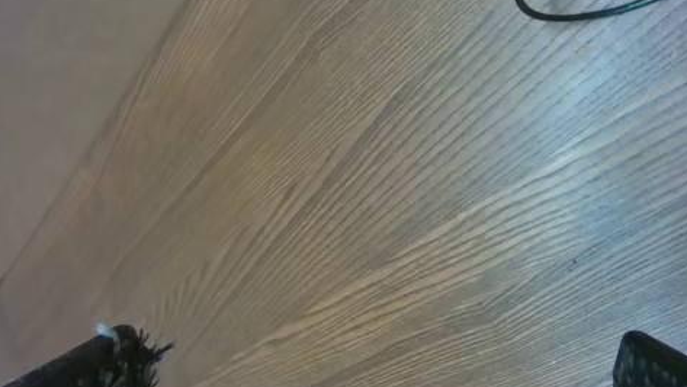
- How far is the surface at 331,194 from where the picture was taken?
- Approximately 47.9 centimetres.
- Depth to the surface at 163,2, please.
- 54.7 centimetres.
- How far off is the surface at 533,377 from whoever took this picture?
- Looks like 38.5 centimetres.
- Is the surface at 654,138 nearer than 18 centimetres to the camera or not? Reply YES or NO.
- NO
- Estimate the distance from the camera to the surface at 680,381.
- Roughly 7.1 centimetres.
